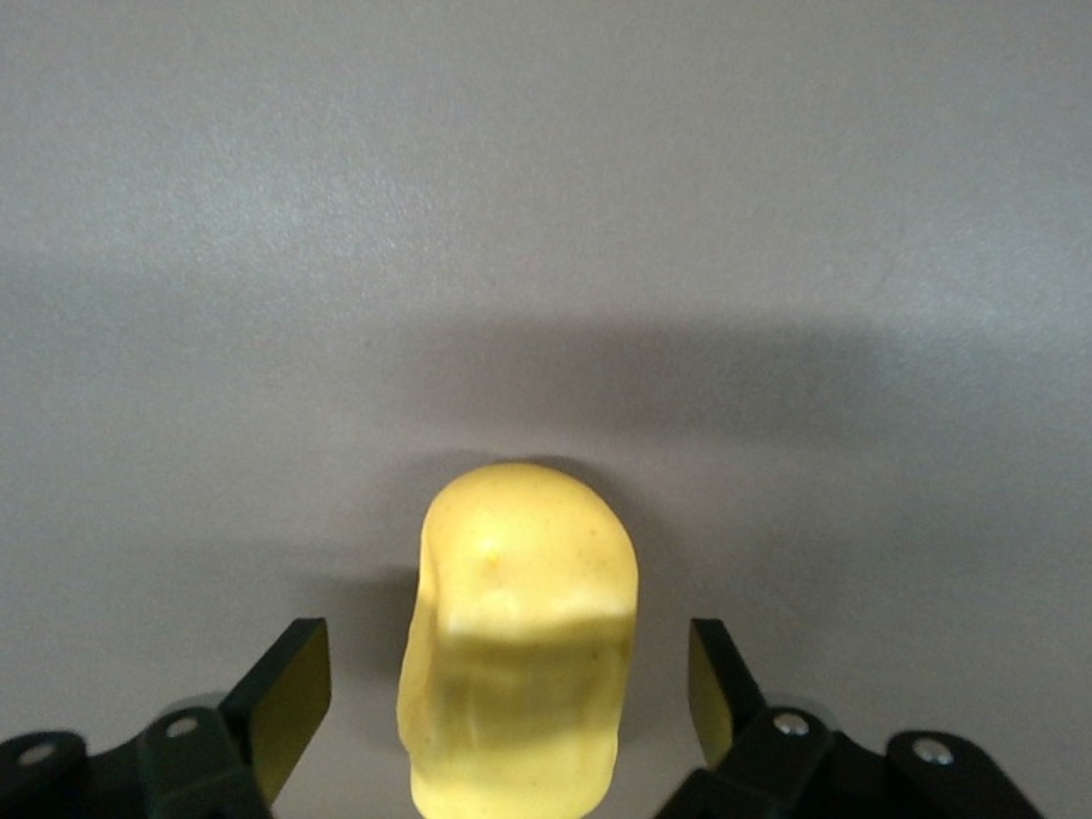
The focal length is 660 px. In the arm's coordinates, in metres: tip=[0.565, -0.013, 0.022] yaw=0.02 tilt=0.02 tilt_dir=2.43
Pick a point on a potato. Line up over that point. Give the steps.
Potato: pixel (517, 640)
Where the gripper would land: (509, 666)
Offset right in the image ≈ 0.003 m
Offset up in the image ≈ 0.017 m
Image right, in the arm's axes = (cos(yaw), sin(yaw)) = (cos(0.02), sin(0.02)) = (1.000, 0.020)
Image up, in the arm's axes = (-sin(yaw), cos(yaw)) = (-0.020, 1.000)
Move = offset right · image right + offset up · image up = 0.003 · (1.000, 0.020) + 0.017 · (-0.020, 1.000) = (0.003, 0.017) m
New position = tip + move = (0.565, -0.013) + (0.003, 0.017) = (0.568, 0.004) m
Distance to move = √(0.003² + 0.017²) = 0.017 m
Lined up to begin with (within 0.02 m)? 0.017 < 0.02, so yes
